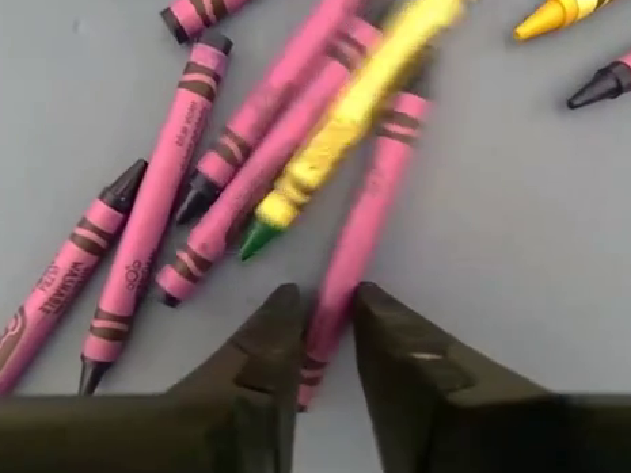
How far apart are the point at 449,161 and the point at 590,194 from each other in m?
0.037

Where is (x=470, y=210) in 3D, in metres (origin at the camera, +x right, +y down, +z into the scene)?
(0.038, -0.006, 0.112)

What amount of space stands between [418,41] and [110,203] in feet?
0.260

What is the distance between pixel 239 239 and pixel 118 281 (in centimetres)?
3.0

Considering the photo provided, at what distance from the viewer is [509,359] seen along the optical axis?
11.5 cm

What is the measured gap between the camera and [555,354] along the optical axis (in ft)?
0.381

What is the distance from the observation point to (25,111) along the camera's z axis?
101mm

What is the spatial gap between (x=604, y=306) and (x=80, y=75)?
142 mm

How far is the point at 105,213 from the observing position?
9.9 centimetres

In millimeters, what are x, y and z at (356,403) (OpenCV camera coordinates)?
(10, 42, 112)

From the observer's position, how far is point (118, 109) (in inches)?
4.05

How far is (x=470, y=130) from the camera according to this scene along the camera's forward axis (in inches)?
4.39

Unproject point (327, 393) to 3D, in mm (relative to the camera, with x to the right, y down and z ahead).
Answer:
(3, 39, 111)

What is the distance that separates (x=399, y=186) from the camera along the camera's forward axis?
0.362 feet

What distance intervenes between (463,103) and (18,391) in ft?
0.431

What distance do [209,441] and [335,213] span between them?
0.078m

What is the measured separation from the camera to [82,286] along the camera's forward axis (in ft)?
0.335

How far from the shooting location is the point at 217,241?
3.99 inches
